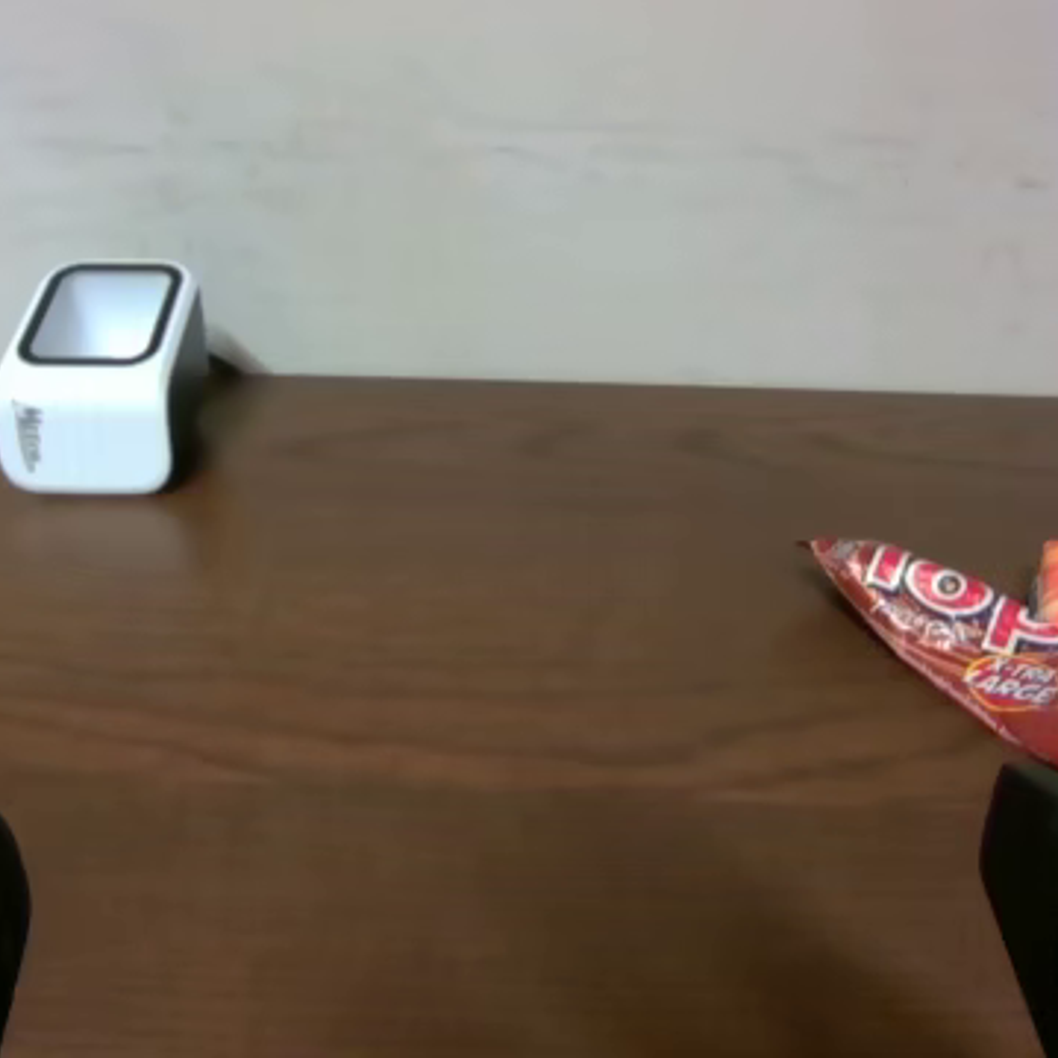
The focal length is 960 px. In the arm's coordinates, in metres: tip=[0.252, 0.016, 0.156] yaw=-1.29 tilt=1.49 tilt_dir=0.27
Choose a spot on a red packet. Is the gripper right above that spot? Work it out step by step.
Red packet: at (988, 653)
Going straight down, the gripper lands: below the picture
Offset right in the picture ≈ 0.191 m
Offset up in the picture ≈ 0.220 m
Picture right, in the arm's axes = (cos(yaw), sin(yaw)) = (cos(-1.29), sin(-1.29)) = (0.277, -0.961)
Picture up, in the arm's axes = (-sin(yaw), cos(yaw)) = (0.961, 0.277)
Move = offset right × picture right + offset up × picture up = 0.191 × (0.277, -0.961) + 0.220 × (0.961, 0.277) = (0.264, -0.123) m
Goal = tip + move = (0.252, 0.016) + (0.264, -0.123) = (0.516, -0.107) m
Length of the move = √(0.264² + (-0.123)²) = 0.291 m
Lined up (within 0.02 m)? 0.291 ≥ 0.02, so no
